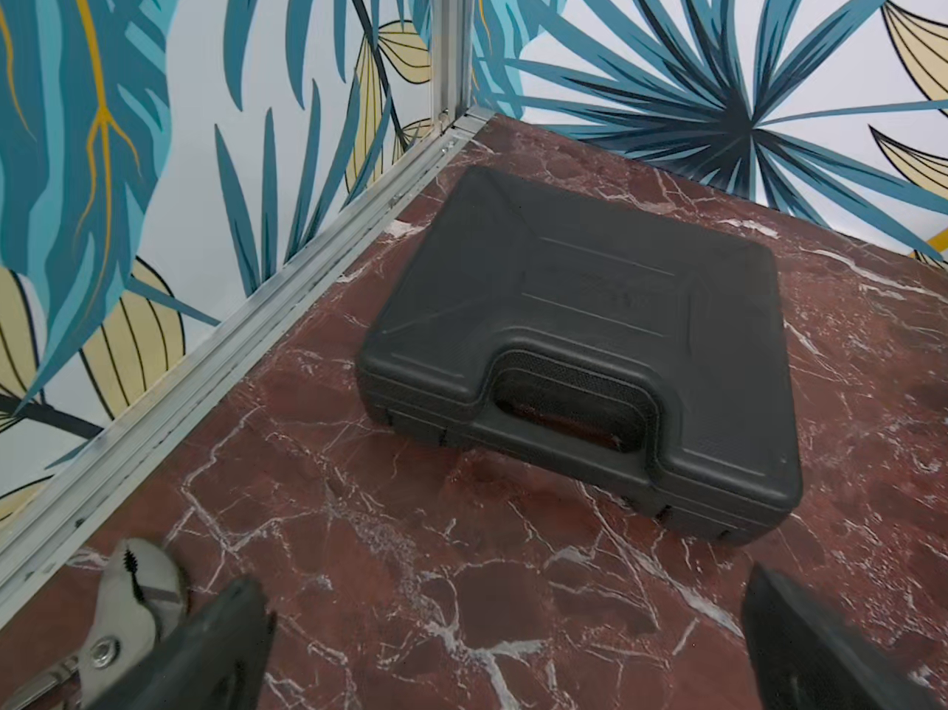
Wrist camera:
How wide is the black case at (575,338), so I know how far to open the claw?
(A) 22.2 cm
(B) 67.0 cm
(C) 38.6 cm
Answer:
A
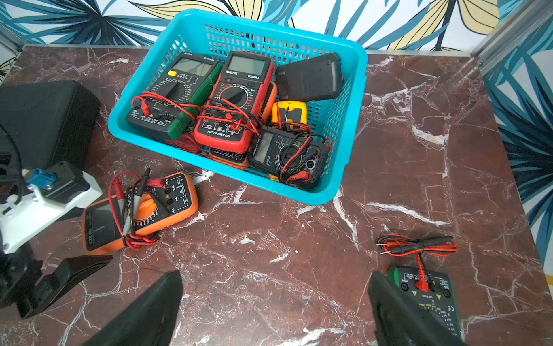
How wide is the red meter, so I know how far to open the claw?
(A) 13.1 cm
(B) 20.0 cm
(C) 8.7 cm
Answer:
C
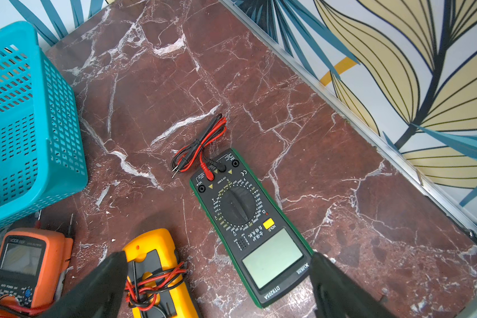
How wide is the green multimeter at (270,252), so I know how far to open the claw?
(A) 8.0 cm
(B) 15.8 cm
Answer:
A
